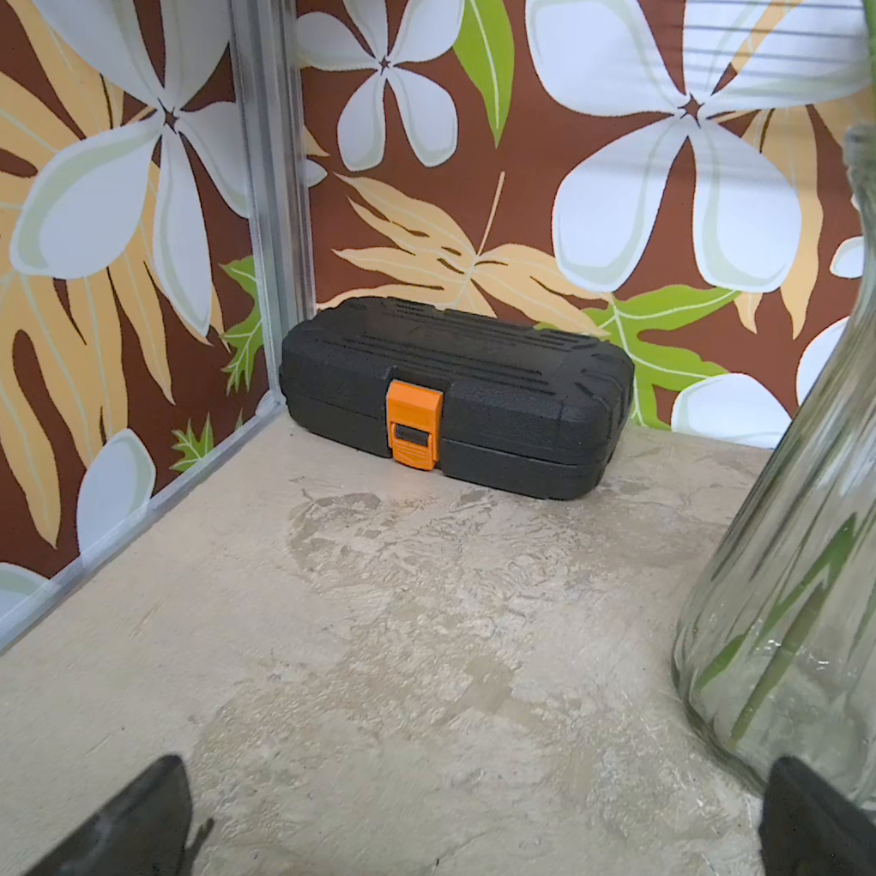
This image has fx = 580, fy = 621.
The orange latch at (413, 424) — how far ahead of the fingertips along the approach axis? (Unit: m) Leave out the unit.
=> 0.285
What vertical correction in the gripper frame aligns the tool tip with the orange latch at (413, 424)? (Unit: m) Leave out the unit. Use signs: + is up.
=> -0.060
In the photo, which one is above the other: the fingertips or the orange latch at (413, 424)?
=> the orange latch at (413, 424)
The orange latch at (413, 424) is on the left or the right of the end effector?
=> left
